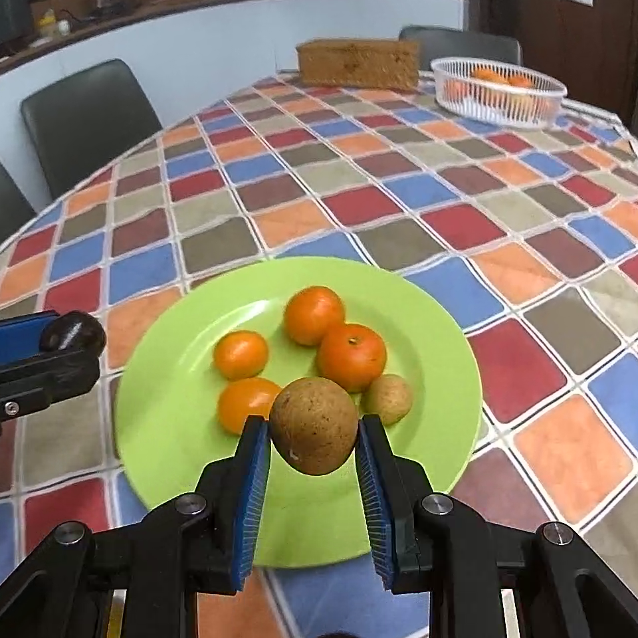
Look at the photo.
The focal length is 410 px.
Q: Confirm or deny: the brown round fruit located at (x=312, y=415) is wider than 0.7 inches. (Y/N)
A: Y
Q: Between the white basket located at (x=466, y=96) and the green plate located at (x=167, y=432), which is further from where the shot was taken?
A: white basket
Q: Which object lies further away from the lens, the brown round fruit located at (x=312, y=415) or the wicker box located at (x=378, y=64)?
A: wicker box
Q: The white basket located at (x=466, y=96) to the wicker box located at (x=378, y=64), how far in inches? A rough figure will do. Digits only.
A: 8
